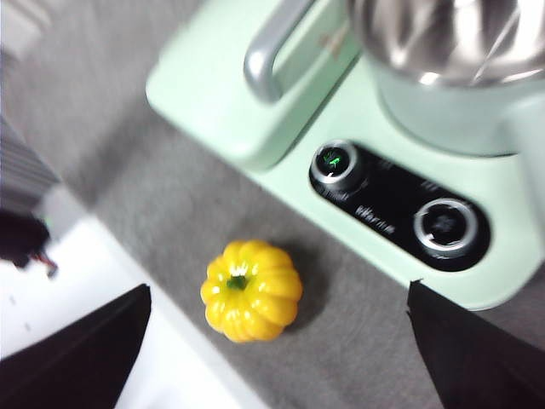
| the yellow pumpkin at <252, 289> depth along approach from the fingertips (cm) | 14.5 |
| the yellow pumpkin at <252, 289> horizontal side vs hand | left |
